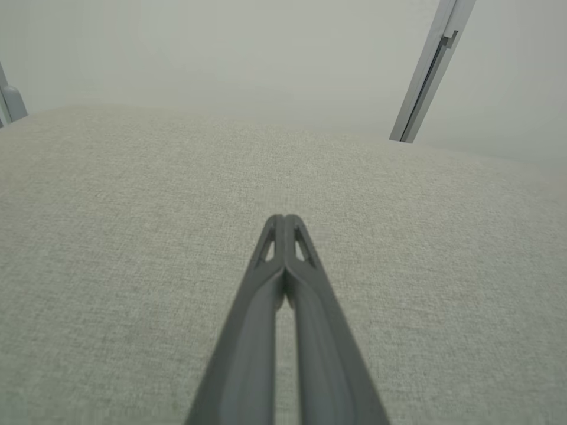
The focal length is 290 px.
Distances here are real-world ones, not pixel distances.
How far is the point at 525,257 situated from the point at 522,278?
2.8cm

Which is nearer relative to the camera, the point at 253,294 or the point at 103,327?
the point at 253,294

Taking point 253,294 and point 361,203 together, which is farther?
point 361,203

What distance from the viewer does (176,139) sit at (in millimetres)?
340

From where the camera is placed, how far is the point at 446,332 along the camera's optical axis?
181 mm

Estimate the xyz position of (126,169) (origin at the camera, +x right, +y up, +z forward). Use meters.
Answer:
(-0.148, 0.041, 0.277)

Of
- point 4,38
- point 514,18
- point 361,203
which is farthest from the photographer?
point 4,38

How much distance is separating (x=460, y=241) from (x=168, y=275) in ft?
0.757

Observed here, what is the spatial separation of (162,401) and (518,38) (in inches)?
32.83

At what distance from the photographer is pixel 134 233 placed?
0.215 metres

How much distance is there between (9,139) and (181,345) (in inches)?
12.90

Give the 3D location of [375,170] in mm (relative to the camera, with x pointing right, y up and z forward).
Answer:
(105, 48, 327)

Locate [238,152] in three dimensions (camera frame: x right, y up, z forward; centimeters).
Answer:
(-5.0, 6.7, 32.5)

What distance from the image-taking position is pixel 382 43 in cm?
59.8

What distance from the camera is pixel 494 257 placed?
0.231 m

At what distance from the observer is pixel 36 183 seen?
248mm

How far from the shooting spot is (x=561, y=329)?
18.9 cm

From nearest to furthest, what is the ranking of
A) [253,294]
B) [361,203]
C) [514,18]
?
[253,294] → [361,203] → [514,18]

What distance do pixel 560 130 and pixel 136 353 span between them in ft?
3.169

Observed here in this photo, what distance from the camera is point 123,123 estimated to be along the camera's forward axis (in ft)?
1.210

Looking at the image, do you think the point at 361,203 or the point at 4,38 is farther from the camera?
the point at 4,38

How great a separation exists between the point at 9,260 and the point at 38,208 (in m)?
0.052

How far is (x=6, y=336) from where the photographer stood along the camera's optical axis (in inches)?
6.01
